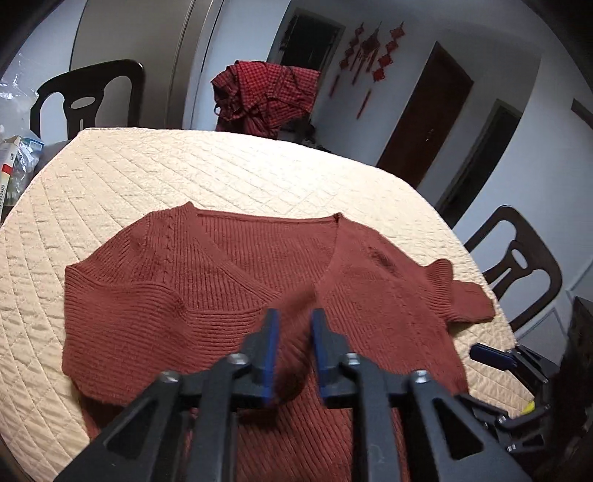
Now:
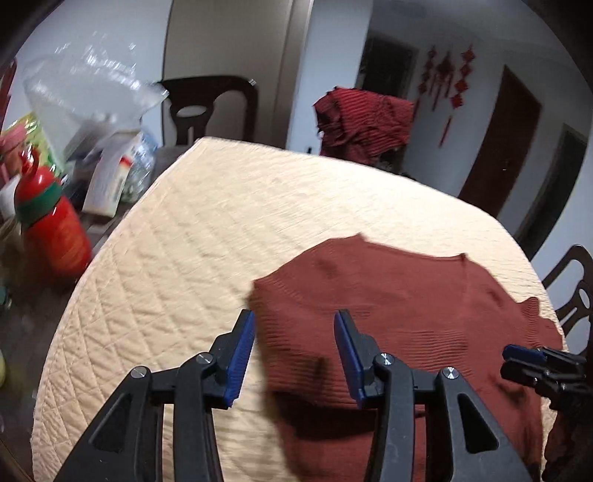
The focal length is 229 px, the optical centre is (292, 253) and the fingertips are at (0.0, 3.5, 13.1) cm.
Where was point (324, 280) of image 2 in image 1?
[134, 257]
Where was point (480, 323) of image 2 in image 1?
[354, 293]
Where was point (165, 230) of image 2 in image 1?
[26, 229]
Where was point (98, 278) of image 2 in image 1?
out of view
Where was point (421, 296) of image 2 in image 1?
[265, 266]
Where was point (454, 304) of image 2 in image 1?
[314, 273]
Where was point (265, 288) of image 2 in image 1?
[76, 272]
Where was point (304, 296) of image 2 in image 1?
[109, 278]
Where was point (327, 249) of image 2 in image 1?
[145, 224]
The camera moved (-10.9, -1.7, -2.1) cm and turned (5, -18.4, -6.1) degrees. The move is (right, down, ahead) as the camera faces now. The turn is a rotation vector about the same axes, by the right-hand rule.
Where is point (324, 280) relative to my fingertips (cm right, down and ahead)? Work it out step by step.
In image 1: (134, 257)
Lens distortion: too large to triangulate
Estimated depth ~ 21.3 cm
Right of the camera = (x - centre x) * depth / focal length = (324 - 292) * 21.3 / 229 = 3.0 cm
Down from the camera = (y - centre y) * depth / focal length = (280 - 253) * 21.3 / 229 = 2.5 cm
Offset = (right, down, depth) - fingertips = (3.0, 2.5, 21.3) - (0.0, 3.5, 13.1) = (3.0, -1.0, 8.2) cm
Between the fingers? no
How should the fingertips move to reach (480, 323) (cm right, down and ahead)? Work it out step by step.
In image 1: (354, 293)
Lens distortion: too large to triangulate
Estimated depth ~ 19.6 cm
Right of the camera ~ 22.7 cm
Down from the camera ~ 8.4 cm
Offset = (right, down, depth) - fingertips = (22.7, 8.4, 19.6) - (0.0, 3.5, 13.1) = (22.7, 4.9, 6.5) cm
Between the fingers? no
